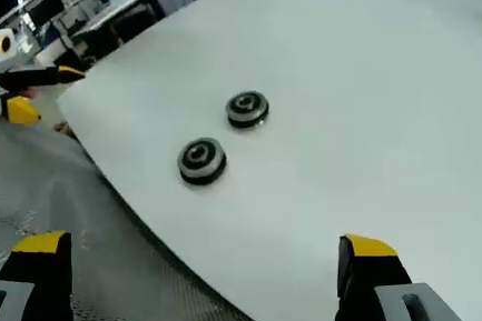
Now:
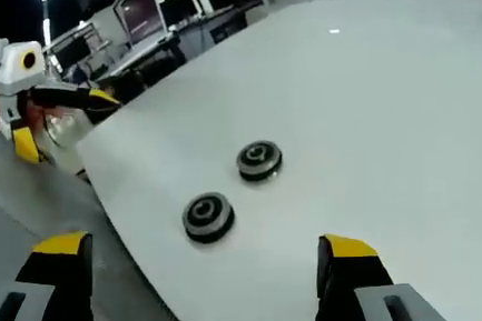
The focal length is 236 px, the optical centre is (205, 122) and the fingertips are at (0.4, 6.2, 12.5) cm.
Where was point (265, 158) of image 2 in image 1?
[253, 107]
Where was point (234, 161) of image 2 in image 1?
[223, 108]
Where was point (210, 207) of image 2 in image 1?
[205, 151]
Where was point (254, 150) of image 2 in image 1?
[243, 99]
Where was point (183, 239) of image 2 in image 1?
[177, 181]
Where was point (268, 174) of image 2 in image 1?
[255, 122]
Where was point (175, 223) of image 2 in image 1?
[170, 166]
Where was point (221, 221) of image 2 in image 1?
[214, 165]
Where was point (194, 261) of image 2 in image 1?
[191, 205]
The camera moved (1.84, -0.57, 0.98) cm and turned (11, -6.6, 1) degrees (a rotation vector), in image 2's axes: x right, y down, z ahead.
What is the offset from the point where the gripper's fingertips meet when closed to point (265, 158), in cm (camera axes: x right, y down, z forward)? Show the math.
Match in image 1: (253, 107)
Lens distortion: small
Corrected for the turn = (253, 107) rotated by (-11, 6.6, -1) degrees = (283, 152)
Parallax in x = 283 - 265 = 18 px
Pixels from centre = 283 - 205 = 78 px
Depth = (focal length · move right - pixels from centre · move ahead) / parallax = (236 · 1.84 - 78 · 0.98) / 18 = (434.24 - 76.44) / 18 = 357.8 / 18 = 19.9 cm
Right of the camera ≈ 5.2 cm
Down from the camera ≈ 3.1 cm
From the fingertips = (right, down, depth) - fingertips = (5.2, 3.1, 19.9) - (0.4, 6.2, 12.5) = (4.8, -3.1, 7.4) cm
Between the fingers? no
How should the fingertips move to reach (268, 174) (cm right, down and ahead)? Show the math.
Match in image 1: (255, 122)
Lens distortion: small
Corrected for the turn = (255, 122) rotated by (-11, 6.6, -1) degrees = (286, 167)
Parallax in x = 286 - 268 = 18 px
Pixels from centre = 286 - 205 = 81 px
Depth = (focal length · move right - pixels from centre · move ahead) / parallax = (236 · 1.84 - 81 · 0.98) / 18 = (434.24 - 79.38) / 18 = 354.86 / 18 = 19.7 cm
Right of the camera ≈ 5.5 cm
Down from the camera ≈ 4.6 cm
From the fingertips = (right, down, depth) - fingertips = (5.5, 4.6, 19.7) - (0.4, 6.2, 12.5) = (5.1, -1.6, 7.2) cm
Between the fingers? no
